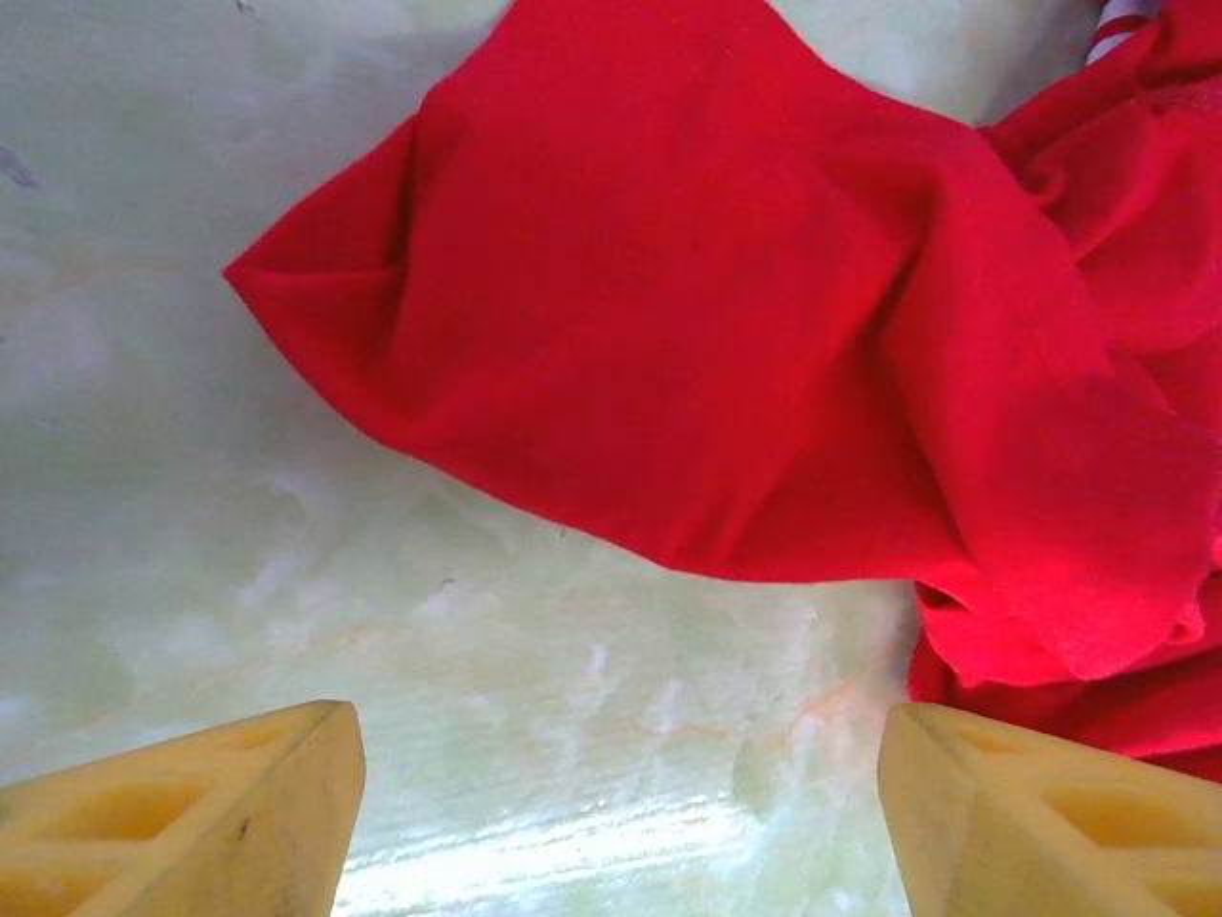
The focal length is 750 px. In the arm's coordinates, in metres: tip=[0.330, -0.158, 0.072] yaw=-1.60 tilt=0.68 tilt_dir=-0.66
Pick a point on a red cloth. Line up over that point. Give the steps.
Red cloth: at (745, 316)
Spot straight below the gripper: (497, 614)
Error right in the picture ~ 0.039 m
Error up in the picture ~ 0.057 m
Picture right, in the arm's axes = (cos(yaw), sin(yaw)) = (cos(-1.60), sin(-1.60)) = (-0.029, -1.000)
Picture up, in the arm's axes = (-sin(yaw), cos(yaw)) = (1.000, -0.029)
Move = error right * picture right + error up * picture up = 0.039 * (-0.029, -1.000) + 0.057 * (1.000, -0.029) = (0.056, -0.041) m
Goal = tip + move = (0.330, -0.158) + (0.056, -0.041) = (0.386, -0.199) m
Distance to move = sqrt(0.056**2 + (-0.041)**2) = 0.069 m
Lined up before the move (within 0.02 m)? 0.069 >= 0.02, so no
